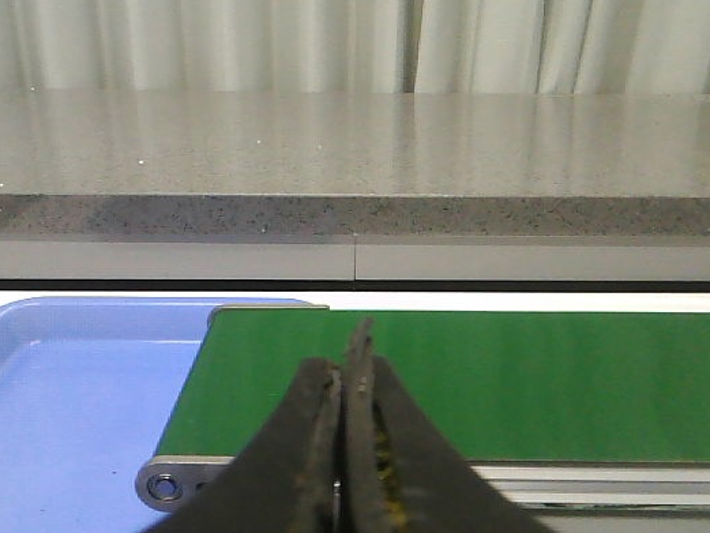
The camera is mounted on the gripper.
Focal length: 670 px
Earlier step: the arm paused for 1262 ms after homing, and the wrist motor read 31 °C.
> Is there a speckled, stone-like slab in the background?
Yes
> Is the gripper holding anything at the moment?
No, the gripper doesn't appear to be holding anything.
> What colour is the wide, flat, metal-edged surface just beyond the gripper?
Green
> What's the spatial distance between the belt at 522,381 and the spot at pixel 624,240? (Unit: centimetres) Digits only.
31.0
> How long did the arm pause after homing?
The arm paused for 1262 ms after homing.
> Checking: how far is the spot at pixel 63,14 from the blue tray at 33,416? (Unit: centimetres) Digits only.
90.7
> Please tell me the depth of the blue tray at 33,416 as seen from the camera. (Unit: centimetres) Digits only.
44.2
